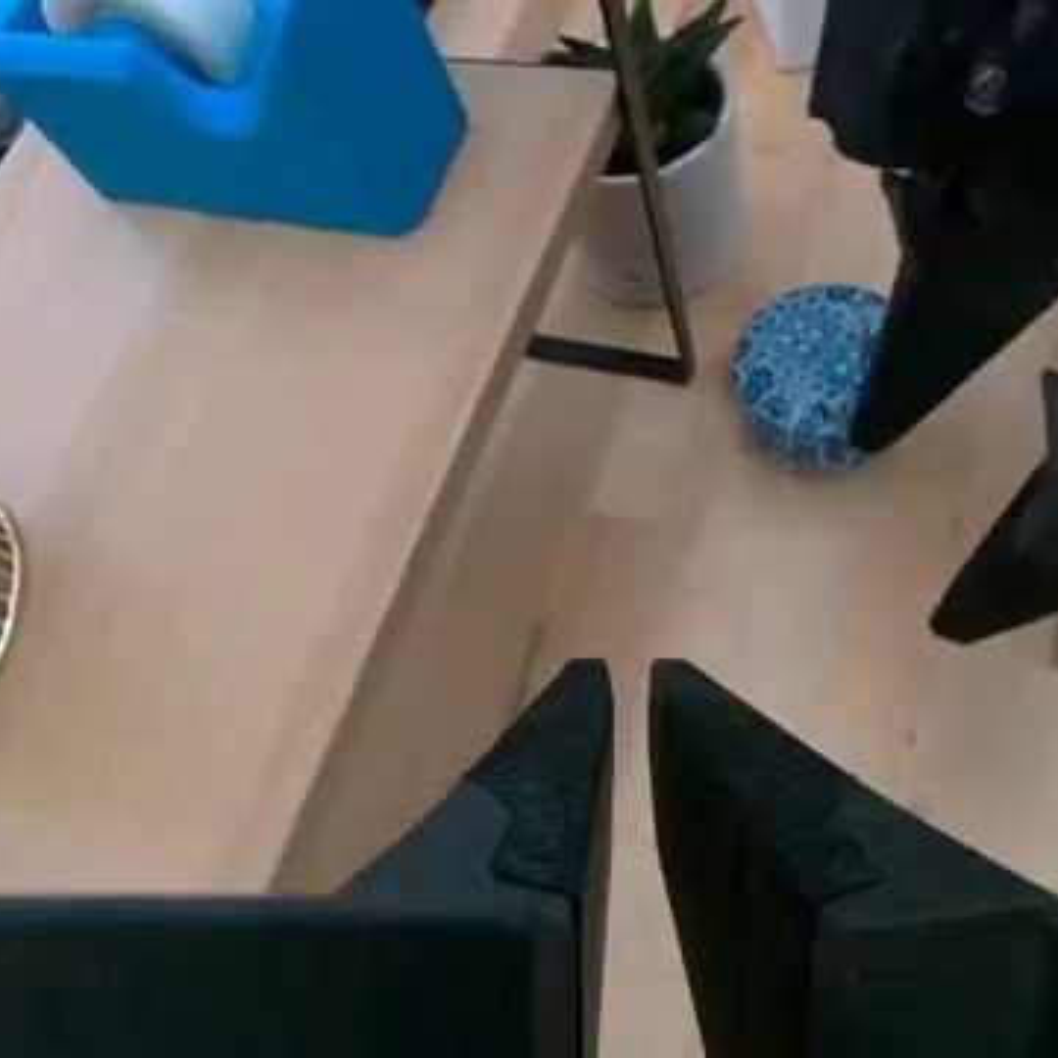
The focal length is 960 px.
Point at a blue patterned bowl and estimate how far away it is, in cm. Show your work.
Position in the image: (806, 371)
Opposite edges: (791, 461), (816, 283)
Apparent span = √((816 - 791)² + (461 - 283)²) = 180 px
Actual span ≈ 6.4 cm
Depth = focal length × actual span / apparent span = 960 × 6.4 / 180 = 34.1 cm
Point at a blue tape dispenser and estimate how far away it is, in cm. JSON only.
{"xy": [233, 101], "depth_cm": 22.8}
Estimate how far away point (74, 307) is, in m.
0.269
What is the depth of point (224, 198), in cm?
26.0
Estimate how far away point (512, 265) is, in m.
0.235
